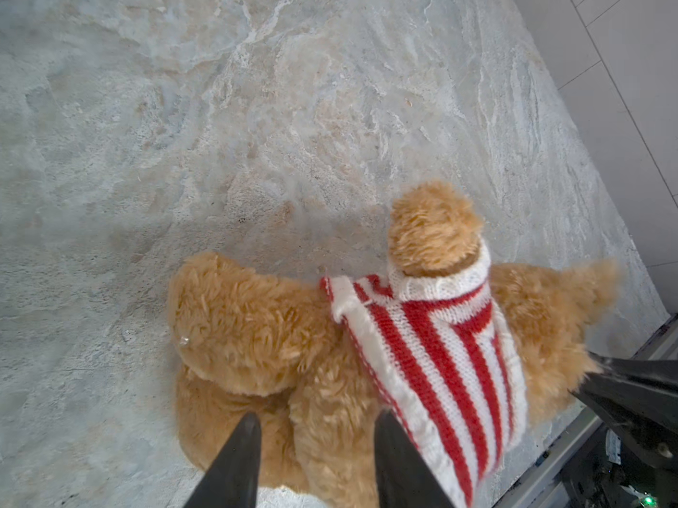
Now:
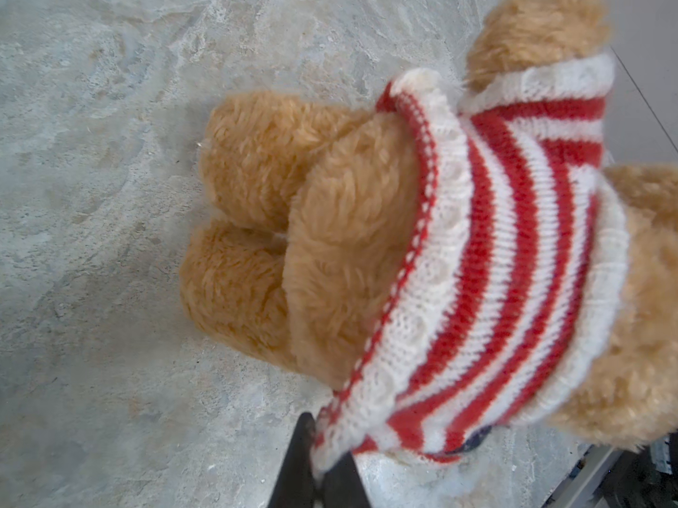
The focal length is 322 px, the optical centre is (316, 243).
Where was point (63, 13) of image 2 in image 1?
[111, 70]
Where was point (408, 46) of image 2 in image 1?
[413, 77]
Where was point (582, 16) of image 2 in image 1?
moved
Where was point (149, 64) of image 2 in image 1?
[185, 113]
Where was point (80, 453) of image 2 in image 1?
[148, 447]
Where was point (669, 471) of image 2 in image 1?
[618, 462]
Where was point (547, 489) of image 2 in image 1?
[514, 475]
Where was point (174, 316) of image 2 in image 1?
hidden
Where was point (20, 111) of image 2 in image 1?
[84, 166]
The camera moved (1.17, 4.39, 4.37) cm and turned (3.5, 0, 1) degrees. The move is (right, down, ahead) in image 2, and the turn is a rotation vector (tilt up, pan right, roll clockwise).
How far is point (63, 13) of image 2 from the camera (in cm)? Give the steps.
Same point in image 1: (111, 70)
Lens distortion: small, but non-square pixels can throw off triangulation
Depth ≈ 24.5 cm
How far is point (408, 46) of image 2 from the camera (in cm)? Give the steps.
Same point in image 1: (413, 77)
Lens distortion: small, but non-square pixels can throw off triangulation
Depth ≈ 39.2 cm
